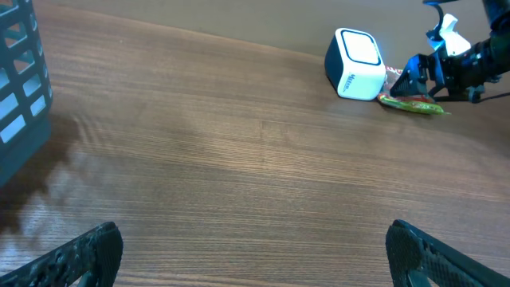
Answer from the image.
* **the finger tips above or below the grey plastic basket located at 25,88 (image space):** below
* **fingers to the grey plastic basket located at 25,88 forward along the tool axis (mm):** 143
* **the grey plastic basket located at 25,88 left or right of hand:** left
